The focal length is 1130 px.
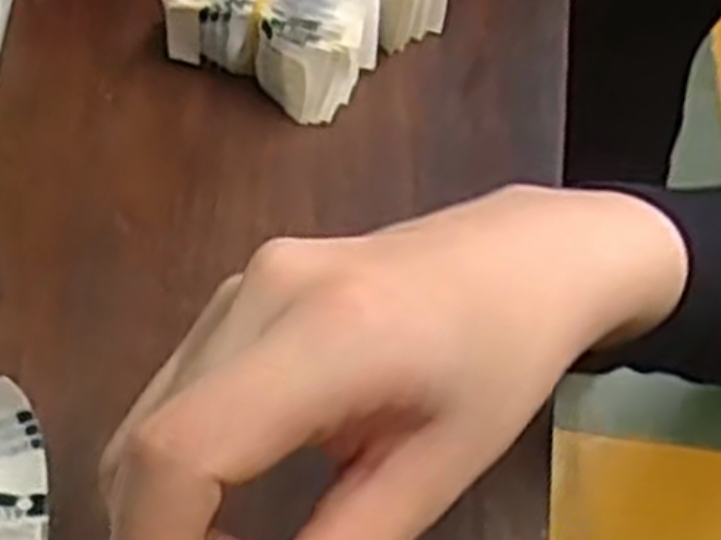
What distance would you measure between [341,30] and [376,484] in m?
0.286

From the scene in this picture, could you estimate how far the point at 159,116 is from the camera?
48.2 cm

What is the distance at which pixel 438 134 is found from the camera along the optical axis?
48.9cm

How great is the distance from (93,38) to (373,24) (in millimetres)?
128

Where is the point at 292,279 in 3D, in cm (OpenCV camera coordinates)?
(-1.3, 0.2, 21.5)

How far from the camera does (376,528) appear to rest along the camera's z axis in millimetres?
225

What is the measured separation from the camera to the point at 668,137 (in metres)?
1.160

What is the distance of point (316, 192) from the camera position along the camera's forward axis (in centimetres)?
46.0

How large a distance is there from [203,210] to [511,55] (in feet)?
0.540

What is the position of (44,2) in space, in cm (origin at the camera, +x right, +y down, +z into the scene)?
(-15.1, -12.8, 52.5)

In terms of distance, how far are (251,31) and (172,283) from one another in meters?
0.125

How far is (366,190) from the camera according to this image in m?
0.465

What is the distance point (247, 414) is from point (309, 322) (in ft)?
0.068

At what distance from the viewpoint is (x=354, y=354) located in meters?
0.205

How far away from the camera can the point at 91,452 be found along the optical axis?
1.227ft

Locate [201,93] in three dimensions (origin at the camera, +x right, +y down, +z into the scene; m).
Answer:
(-0.071, -0.078, 0.494)

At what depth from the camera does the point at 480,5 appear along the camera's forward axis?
1.777 feet
